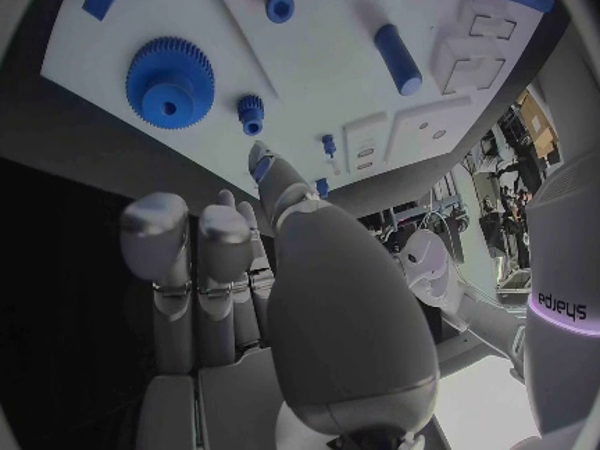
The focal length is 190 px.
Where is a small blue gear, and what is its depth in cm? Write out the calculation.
Location: (250, 111)
Endpoints: (250, 95), (250, 135)
Size in the image = 135 - 95 = 40 px
Actual size ≈ 2.6 cm
Depth = focal length * actual size / size in the image = 190 * 2.6 / 40 = 12.3 cm
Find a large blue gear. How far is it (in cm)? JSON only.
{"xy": [171, 82], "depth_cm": 7.9}
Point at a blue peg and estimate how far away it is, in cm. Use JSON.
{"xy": [397, 57], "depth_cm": 7.7}
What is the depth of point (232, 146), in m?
0.180
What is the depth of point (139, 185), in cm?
18.7
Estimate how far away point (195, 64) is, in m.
0.082
